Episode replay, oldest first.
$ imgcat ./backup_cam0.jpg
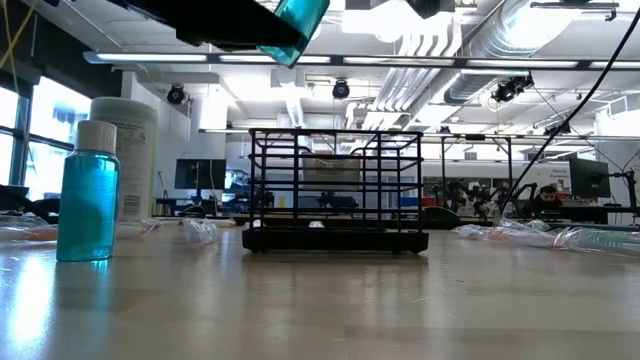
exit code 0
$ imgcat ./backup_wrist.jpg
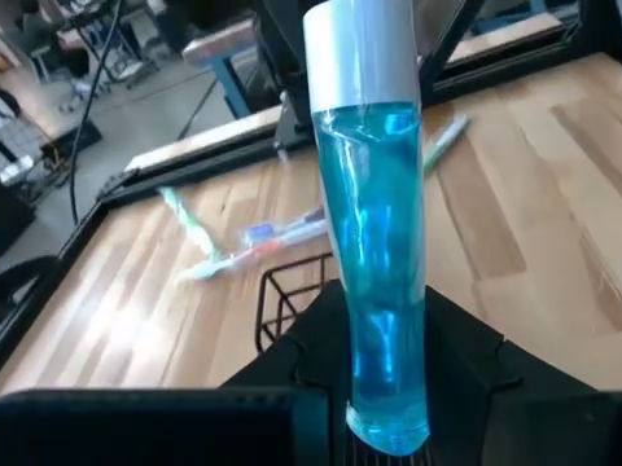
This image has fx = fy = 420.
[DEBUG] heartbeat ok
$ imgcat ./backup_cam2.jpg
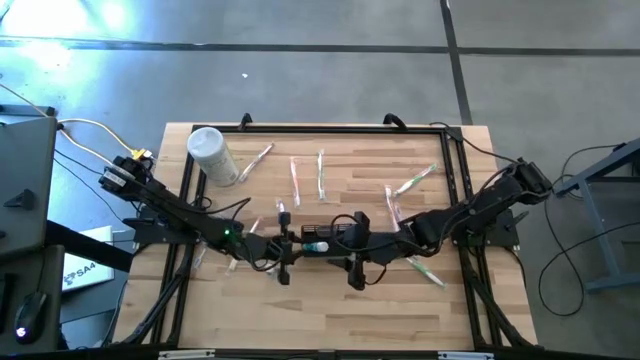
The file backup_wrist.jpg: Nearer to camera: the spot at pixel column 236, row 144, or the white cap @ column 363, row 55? the white cap @ column 363, row 55
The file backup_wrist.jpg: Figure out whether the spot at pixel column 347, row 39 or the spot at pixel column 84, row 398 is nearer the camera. the spot at pixel column 84, row 398
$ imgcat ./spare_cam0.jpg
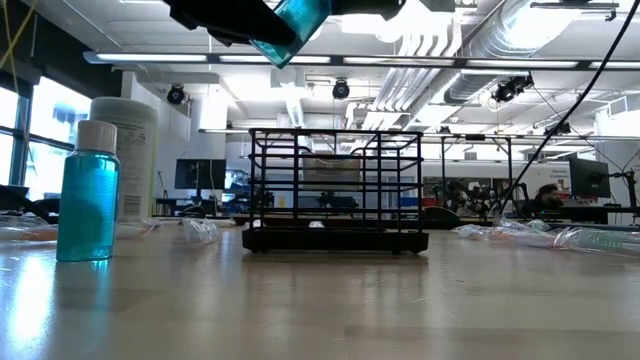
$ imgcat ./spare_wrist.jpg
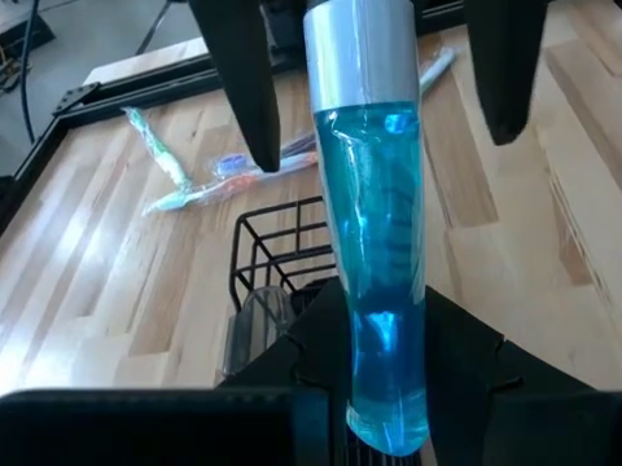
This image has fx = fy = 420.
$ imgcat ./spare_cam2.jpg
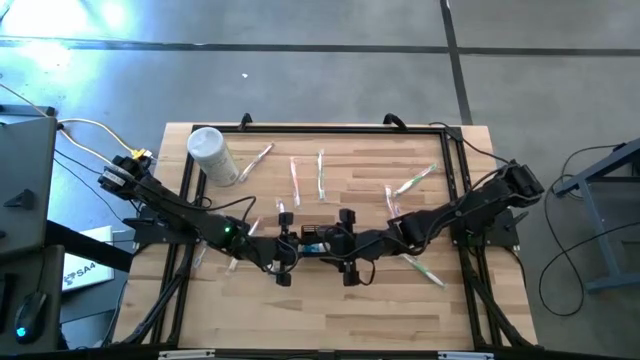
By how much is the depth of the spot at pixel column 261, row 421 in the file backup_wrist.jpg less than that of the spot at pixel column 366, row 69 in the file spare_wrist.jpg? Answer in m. 0.039 metres
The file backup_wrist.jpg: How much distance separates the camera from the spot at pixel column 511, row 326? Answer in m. 0.272 metres
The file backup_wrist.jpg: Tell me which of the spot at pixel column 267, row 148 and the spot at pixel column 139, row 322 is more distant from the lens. the spot at pixel column 267, row 148
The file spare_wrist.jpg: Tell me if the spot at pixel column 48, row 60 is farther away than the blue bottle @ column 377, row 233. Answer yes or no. yes
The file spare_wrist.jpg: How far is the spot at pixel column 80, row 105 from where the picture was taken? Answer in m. 0.651 metres
